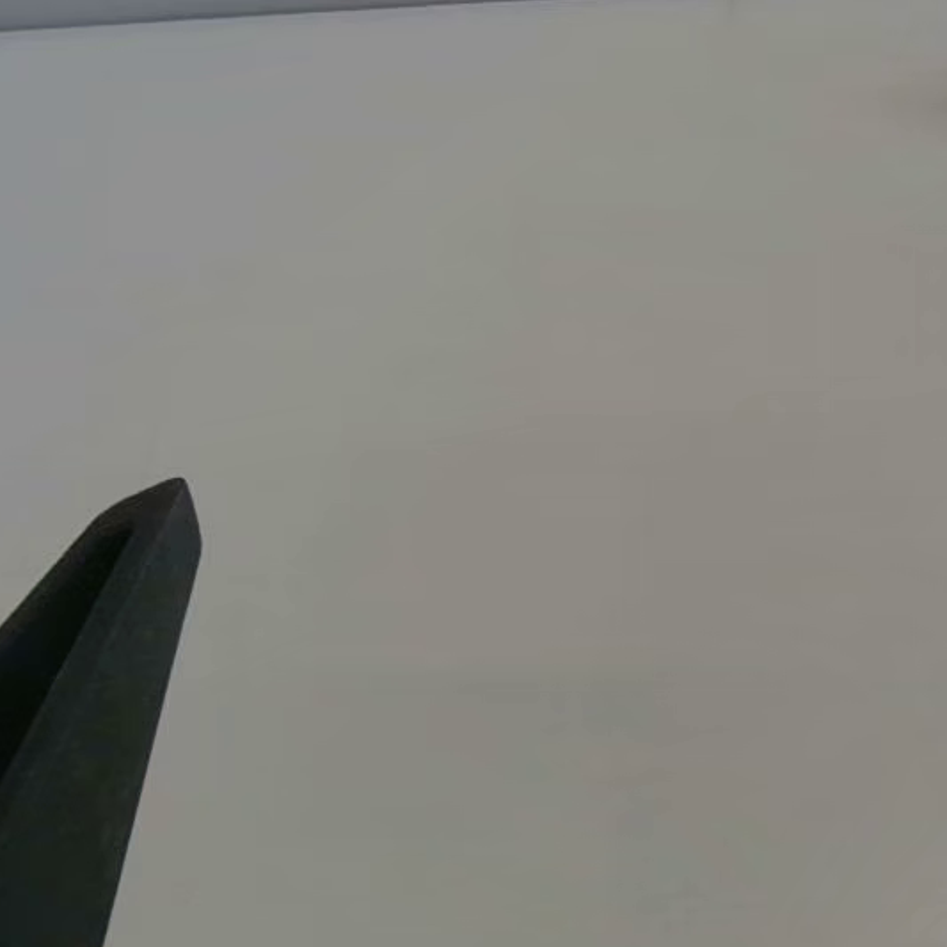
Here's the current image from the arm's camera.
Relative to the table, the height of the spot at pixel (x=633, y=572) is zero centimetres.
